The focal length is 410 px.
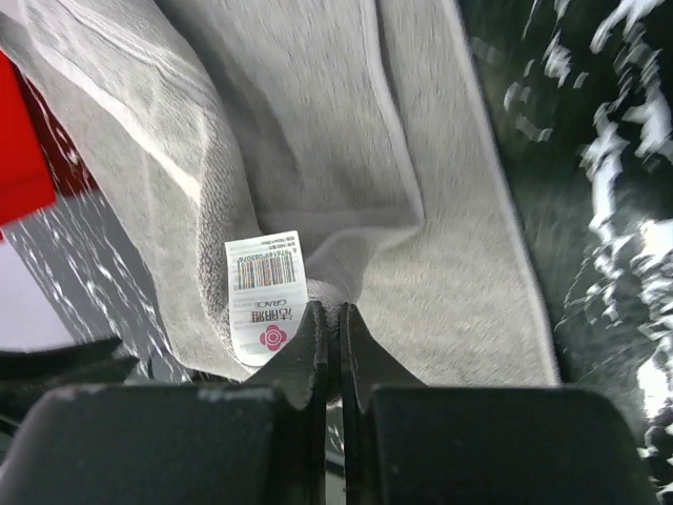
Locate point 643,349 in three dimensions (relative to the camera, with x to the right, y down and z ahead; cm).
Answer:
(12.7, 3.9, 17.1)

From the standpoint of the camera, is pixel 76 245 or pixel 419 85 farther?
pixel 76 245

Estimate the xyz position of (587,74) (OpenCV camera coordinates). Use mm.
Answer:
(83, -62, 138)

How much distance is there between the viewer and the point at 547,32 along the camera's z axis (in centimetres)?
13.9

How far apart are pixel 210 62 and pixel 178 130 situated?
49 mm

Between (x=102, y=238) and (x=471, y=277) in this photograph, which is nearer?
(x=471, y=277)

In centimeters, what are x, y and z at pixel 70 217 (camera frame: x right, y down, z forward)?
(-30.7, -4.5, 46.4)

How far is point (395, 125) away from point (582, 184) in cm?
8.0

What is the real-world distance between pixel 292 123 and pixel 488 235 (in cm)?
11.5

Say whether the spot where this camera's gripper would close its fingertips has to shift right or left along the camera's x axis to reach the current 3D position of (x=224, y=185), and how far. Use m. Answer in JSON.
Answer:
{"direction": "left", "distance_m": 0.053}

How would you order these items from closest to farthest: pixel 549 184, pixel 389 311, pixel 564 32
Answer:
1. pixel 564 32
2. pixel 549 184
3. pixel 389 311

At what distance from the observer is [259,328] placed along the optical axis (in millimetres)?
153

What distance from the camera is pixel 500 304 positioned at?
7.83 inches

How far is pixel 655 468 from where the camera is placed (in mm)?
195

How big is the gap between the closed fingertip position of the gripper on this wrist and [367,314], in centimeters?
11.2

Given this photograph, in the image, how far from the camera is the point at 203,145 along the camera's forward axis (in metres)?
0.20

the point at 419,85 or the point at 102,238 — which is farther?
the point at 102,238

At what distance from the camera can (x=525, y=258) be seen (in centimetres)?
18.1

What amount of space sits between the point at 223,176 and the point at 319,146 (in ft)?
0.17

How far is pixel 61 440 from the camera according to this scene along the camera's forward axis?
0.03 meters

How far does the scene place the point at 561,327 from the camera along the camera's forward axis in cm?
18.8

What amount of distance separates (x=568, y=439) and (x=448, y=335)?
202mm

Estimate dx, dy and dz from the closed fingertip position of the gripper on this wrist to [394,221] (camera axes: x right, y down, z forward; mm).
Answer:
(30, -38, 63)

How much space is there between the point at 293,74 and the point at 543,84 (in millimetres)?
115

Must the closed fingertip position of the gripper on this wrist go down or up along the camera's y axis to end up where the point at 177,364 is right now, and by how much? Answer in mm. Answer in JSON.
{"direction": "down", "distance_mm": 110}

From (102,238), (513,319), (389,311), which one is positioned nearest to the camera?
(513,319)

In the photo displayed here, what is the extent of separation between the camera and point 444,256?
203mm
